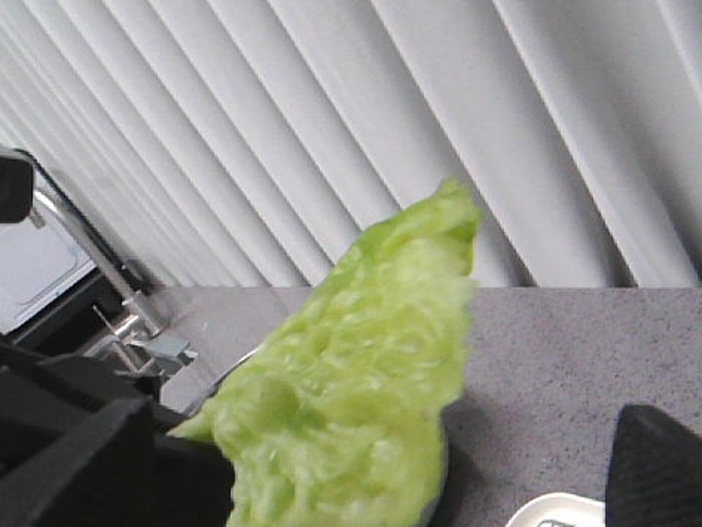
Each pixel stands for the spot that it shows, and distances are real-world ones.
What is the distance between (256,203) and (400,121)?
0.445 m

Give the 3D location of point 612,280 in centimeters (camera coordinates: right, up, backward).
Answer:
(26.3, -1.7, -73.2)

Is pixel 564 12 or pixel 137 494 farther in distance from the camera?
pixel 564 12

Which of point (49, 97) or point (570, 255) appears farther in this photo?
point (49, 97)

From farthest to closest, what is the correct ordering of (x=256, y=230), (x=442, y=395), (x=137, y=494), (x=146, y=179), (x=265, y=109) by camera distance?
(x=146, y=179)
(x=256, y=230)
(x=265, y=109)
(x=442, y=395)
(x=137, y=494)

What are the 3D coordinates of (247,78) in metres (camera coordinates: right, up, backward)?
(-0.136, 0.245, -0.986)

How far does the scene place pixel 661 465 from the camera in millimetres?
100

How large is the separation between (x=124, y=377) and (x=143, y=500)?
0.383ft

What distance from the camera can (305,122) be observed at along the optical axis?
93.8cm

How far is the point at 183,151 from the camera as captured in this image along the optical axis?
4.046 ft

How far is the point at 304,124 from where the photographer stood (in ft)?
3.095

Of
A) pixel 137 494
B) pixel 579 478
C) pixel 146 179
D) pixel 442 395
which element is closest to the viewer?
pixel 137 494

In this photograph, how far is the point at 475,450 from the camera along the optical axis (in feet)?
2.082

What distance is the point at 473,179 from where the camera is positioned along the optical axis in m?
0.758

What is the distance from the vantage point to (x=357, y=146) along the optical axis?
2.986 feet

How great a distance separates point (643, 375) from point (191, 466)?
0.504 metres

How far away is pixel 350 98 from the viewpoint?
0.835m

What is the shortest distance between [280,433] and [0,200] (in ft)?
0.478

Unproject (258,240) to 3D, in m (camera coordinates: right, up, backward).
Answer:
(-0.161, 0.040, -1.288)

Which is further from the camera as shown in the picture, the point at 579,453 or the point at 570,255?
the point at 570,255

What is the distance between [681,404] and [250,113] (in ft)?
2.259

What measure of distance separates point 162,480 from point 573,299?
2.095 feet

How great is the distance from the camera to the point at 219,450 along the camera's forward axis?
18.0cm
